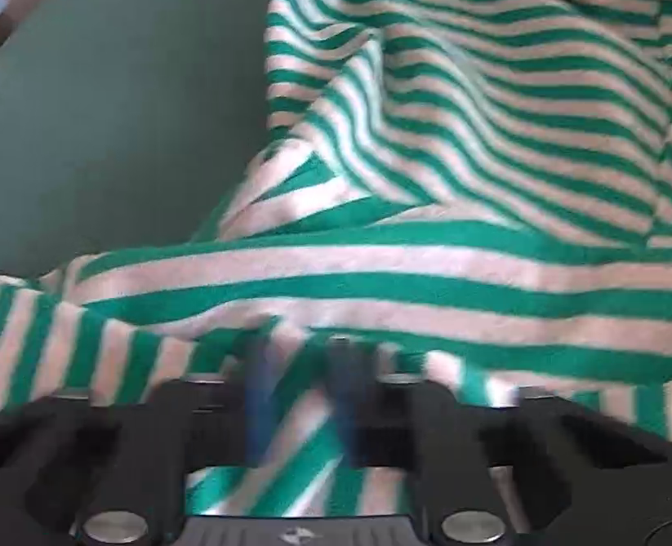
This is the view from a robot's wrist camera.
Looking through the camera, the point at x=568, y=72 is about 200 millimeters away.
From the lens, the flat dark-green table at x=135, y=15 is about 314 millimeters away.
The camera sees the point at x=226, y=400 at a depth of 94 millimeters.
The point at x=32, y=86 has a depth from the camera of 301 millimeters.
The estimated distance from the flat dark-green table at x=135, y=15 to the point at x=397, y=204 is 223 millimeters.
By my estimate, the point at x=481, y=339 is 165 millimeters from the camera.
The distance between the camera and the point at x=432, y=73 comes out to 218 millimeters.
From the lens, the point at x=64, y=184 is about 248 millimeters away.
